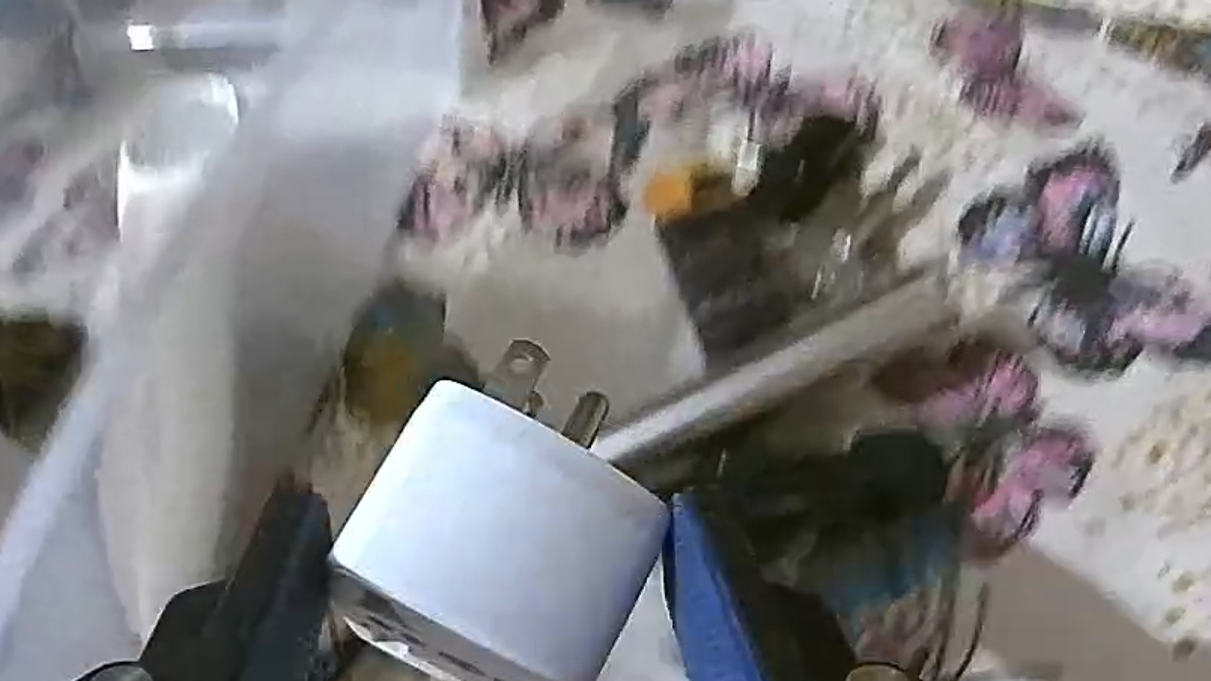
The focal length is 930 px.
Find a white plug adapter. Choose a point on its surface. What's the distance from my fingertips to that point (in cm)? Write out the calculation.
Where the fingertips would meet: at (498, 542), depth ≈ 12.9 cm
White plug adapter: at (501, 547), depth ≈ 10.5 cm
Forward = object depth − fingertip depth = 10.5 − 12.9 = -2.4 cm
Right of the fingertips ≈ 0.0 cm
Down from the fingertips ≈ -0.6 cm
Distance = √(forward² + right² + down²) = √((-2.4)² + 0.0² + (-0.6)²) = 2.5 cm
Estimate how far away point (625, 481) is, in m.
0.111
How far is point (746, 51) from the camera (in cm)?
27.5
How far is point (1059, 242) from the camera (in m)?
0.206
